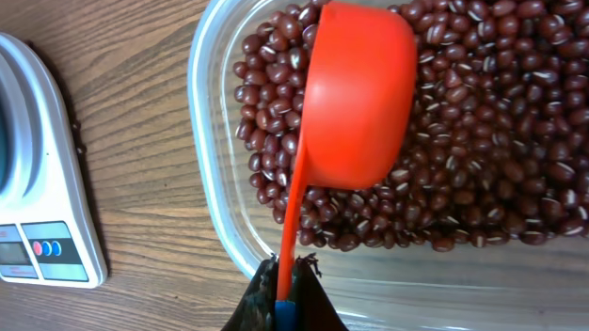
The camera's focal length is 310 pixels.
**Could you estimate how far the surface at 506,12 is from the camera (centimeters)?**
10.1 cm.

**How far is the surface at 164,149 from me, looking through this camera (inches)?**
8.4 in.

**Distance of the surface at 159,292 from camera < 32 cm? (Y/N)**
Y.

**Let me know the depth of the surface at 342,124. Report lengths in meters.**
0.086 m.

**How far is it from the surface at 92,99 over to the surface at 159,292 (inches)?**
6.3 in.

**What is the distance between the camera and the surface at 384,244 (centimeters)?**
11.6 cm.

